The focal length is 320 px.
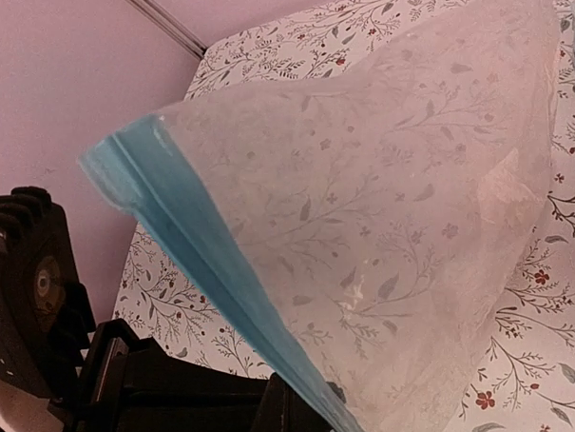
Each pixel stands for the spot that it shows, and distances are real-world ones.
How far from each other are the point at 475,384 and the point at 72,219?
683mm

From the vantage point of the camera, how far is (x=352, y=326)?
0.32 metres

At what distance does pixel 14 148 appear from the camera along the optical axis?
1.416 ft

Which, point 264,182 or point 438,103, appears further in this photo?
point 264,182

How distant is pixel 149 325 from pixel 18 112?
459 mm

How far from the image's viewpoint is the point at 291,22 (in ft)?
1.85

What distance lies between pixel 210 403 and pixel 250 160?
350 mm

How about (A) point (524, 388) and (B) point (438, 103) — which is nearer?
(A) point (524, 388)

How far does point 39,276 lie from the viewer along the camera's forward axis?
62mm

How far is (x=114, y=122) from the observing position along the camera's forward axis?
60.3 centimetres

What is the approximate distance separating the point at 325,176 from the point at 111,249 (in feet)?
1.60

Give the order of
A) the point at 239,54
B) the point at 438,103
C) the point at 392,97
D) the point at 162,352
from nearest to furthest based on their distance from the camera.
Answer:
the point at 162,352
the point at 438,103
the point at 392,97
the point at 239,54

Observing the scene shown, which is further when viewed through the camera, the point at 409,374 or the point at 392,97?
the point at 392,97

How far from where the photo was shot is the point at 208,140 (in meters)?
0.44

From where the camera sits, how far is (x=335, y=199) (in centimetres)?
37.4

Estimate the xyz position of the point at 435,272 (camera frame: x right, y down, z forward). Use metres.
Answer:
(0.144, 0.055, 0.289)

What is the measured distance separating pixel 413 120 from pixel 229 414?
1.178 ft

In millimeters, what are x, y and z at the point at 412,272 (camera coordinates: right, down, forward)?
(124, 56, 302)

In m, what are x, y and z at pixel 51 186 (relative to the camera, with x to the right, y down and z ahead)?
(-0.445, -0.056, 0.499)

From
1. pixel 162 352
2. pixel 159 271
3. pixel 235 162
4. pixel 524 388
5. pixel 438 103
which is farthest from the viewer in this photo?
pixel 159 271

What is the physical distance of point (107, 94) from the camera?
1.912 feet

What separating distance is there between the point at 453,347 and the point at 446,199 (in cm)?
14.7

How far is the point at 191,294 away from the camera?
46.1 centimetres
